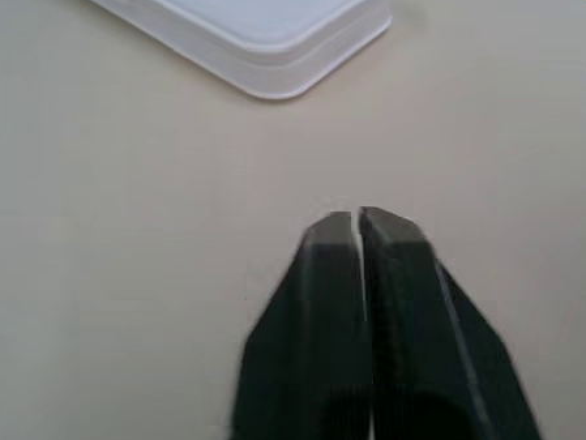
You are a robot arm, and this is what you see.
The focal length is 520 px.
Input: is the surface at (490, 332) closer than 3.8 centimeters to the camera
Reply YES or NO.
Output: NO
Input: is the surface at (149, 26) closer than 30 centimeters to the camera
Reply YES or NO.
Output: YES
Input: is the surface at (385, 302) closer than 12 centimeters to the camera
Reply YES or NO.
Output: YES
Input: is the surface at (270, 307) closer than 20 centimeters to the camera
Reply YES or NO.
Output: YES
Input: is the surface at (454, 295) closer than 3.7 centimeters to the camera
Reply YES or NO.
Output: NO
